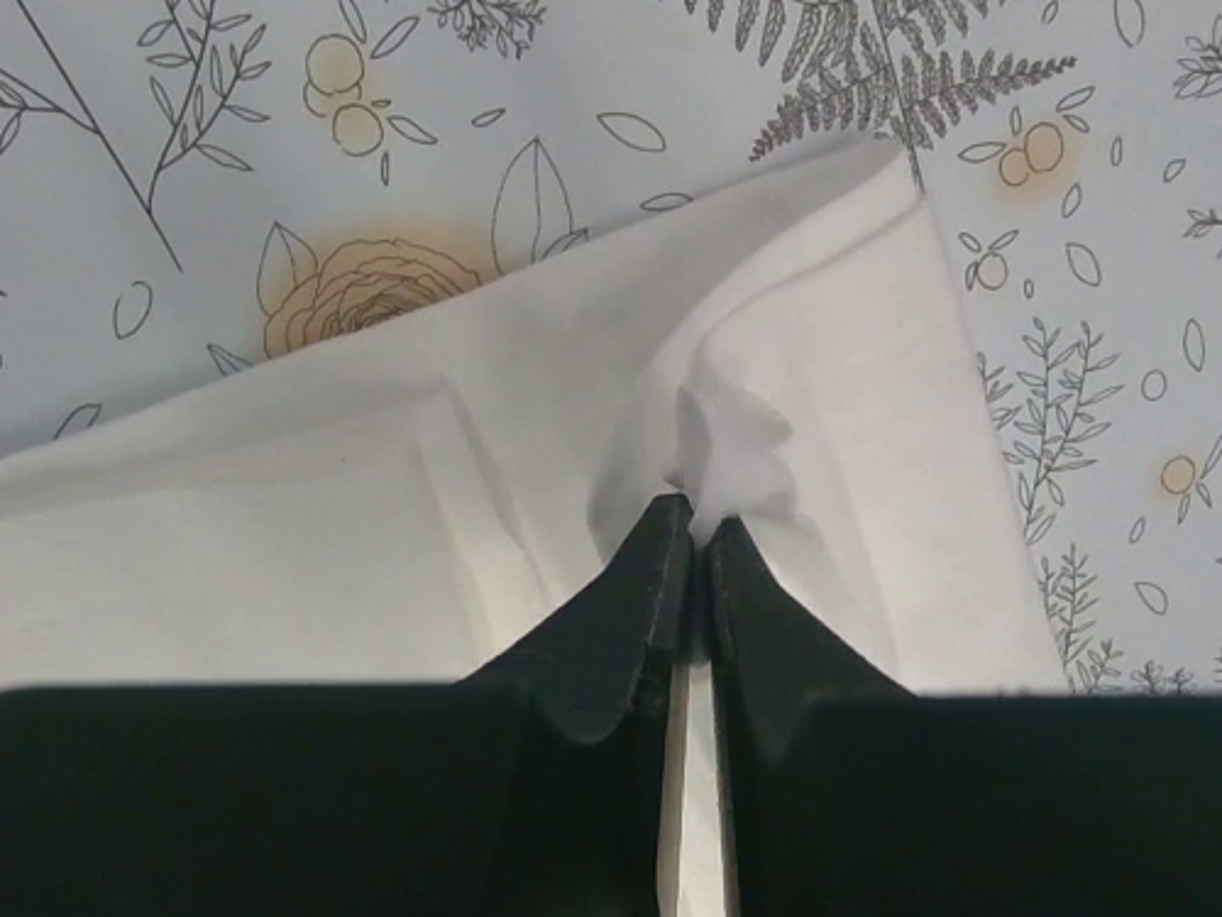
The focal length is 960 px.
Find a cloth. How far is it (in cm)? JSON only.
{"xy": [365, 509], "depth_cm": 17.7}
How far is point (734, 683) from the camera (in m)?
0.080
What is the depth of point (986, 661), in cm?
20.7
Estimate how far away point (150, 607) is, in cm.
17.7
